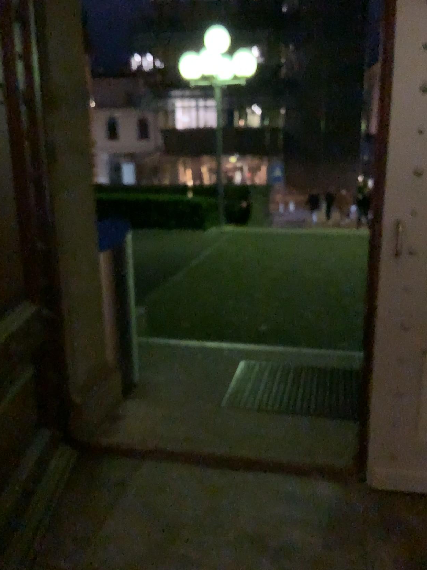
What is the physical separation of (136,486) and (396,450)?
3.80 ft

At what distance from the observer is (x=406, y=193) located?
7.08 feet

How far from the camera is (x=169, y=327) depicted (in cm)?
463

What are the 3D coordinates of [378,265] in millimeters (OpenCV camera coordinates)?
(669, -80, 2257)

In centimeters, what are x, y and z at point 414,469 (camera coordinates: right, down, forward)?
(87, 80, 242)

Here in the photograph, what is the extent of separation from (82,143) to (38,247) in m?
0.74

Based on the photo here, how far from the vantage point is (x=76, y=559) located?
2.08m

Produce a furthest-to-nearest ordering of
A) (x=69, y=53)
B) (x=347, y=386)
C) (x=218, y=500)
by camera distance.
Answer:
1. (x=347, y=386)
2. (x=69, y=53)
3. (x=218, y=500)

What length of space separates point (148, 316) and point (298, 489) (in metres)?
2.63

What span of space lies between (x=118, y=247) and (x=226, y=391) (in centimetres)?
109

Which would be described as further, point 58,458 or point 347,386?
point 347,386

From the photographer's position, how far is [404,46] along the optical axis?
2036mm

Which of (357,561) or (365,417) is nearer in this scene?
(357,561)

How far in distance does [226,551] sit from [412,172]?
160cm

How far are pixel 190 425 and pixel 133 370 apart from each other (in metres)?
0.78

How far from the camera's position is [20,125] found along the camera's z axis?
222 centimetres

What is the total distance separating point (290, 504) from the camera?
2.36 metres

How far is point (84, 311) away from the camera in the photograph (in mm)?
2912

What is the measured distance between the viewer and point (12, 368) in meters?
2.03

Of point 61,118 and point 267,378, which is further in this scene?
point 267,378

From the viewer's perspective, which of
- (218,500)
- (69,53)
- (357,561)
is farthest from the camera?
(69,53)

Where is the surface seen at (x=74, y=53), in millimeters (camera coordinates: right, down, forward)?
(-658, -1092, 2654)

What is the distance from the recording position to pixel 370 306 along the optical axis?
2.33 m
